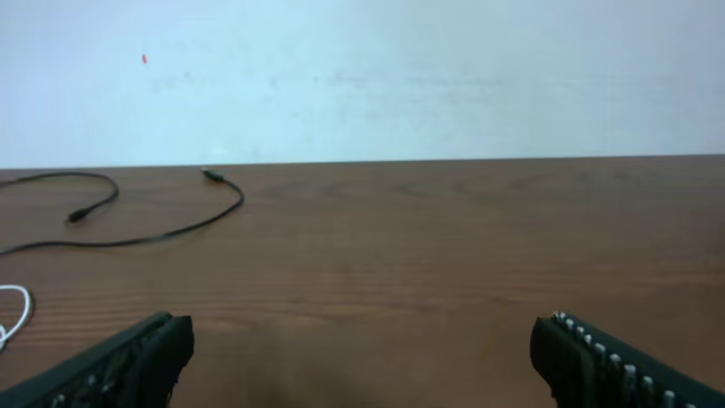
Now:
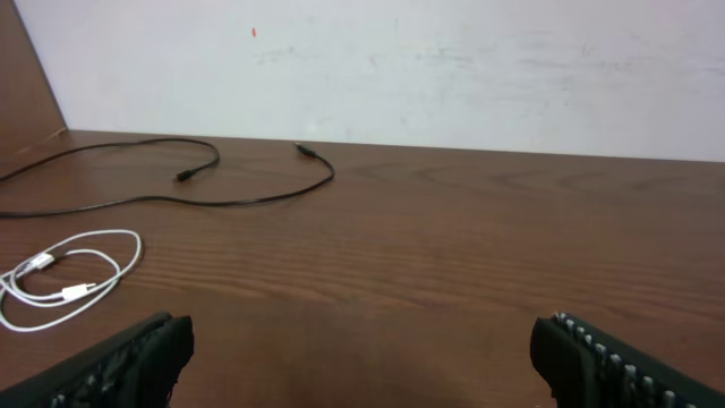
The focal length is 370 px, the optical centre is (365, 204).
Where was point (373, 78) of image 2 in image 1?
[274, 101]
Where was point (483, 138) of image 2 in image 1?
[384, 151]
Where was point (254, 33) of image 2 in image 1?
[144, 60]
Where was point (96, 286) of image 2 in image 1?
out of view
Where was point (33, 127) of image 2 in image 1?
out of view
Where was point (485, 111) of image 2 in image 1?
[383, 126]
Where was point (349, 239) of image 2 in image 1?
[261, 264]
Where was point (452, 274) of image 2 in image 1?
[359, 286]
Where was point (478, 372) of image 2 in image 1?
[383, 374]
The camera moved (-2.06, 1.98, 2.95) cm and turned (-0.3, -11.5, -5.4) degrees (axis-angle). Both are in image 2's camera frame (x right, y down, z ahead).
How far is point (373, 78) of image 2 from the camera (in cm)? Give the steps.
In image 1: (274, 101)
Lens distortion: small
Without the rotation = (274, 101) rotated by (0.3, 11.5, 5.4) degrees = (360, 97)
Disparity in y = 97 - 78 = 19 px
Pixels from centre = 97 - 204 = -107 px
Depth = (focal length × move down - pixels from centre × move ahead) / disparity = (370 × 1.98 - (-107) × 2.95) / 19 = (732.6 - (-315.65)) / 19 = 1048.25 / 19 = 55.2 cm
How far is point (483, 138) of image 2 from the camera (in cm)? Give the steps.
In image 1: (384, 151)
Lens distortion: small
Without the rotation = (384, 151) rotated by (0.3, 11.5, 5.4) degrees = (465, 153)
Disparity in x = 465 - 483 = -18 px
Pixels from centre = 465 - 365 = 100 px
Depth = (focal length × move right - pixels from centre × move ahead) / disparity = (370 × (-2.06) - 100 × 2.95) / (-18) = (-762.2 - 295) / (-18) = -1057.2 / (-18) = 58.7 cm
